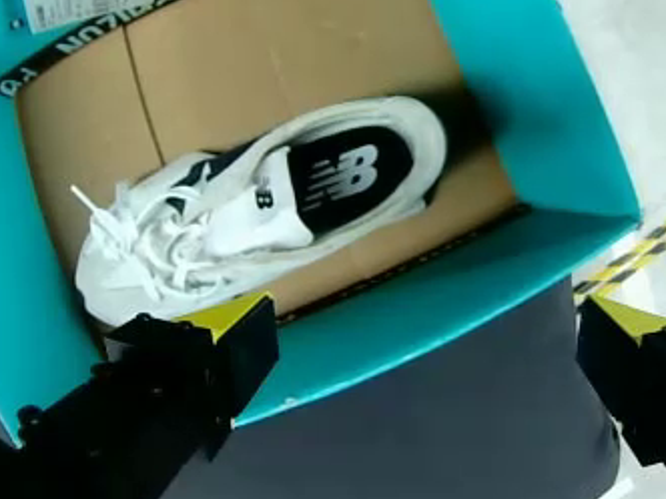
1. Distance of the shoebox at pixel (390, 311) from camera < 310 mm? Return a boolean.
true
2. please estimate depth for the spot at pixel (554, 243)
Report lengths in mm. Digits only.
214
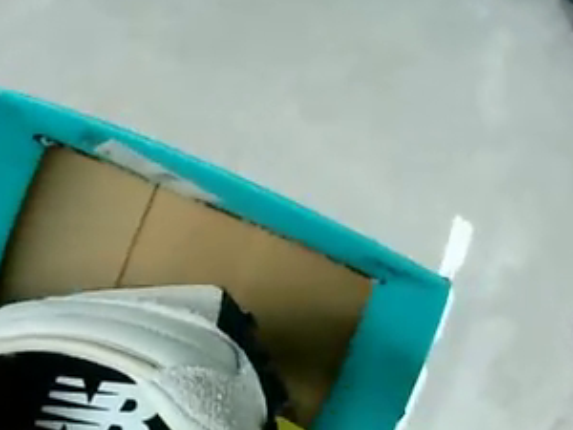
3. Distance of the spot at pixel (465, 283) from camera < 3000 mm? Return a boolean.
true
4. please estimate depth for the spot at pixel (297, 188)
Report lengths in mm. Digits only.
1261
